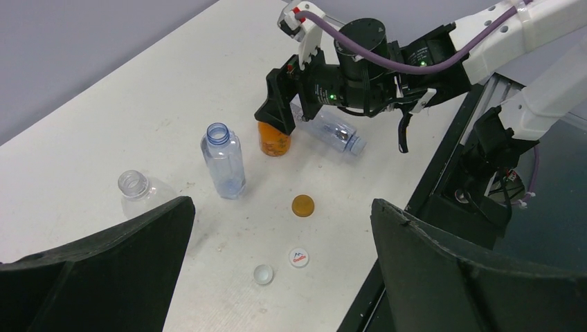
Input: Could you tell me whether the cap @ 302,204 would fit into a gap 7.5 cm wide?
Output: yep
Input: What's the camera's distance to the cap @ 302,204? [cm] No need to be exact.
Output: 54
